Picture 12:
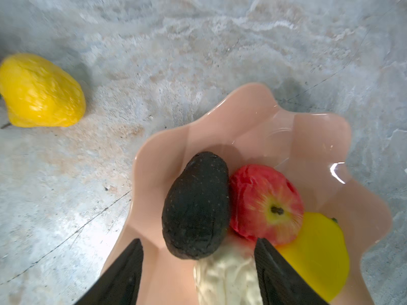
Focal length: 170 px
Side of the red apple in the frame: right.
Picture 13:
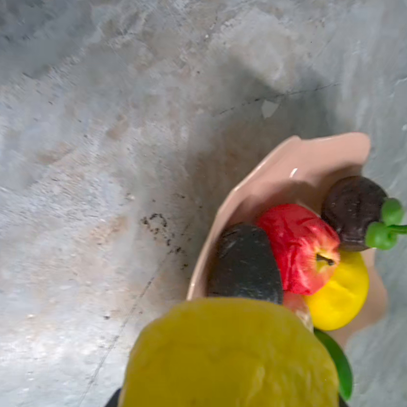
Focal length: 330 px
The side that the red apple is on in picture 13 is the right.
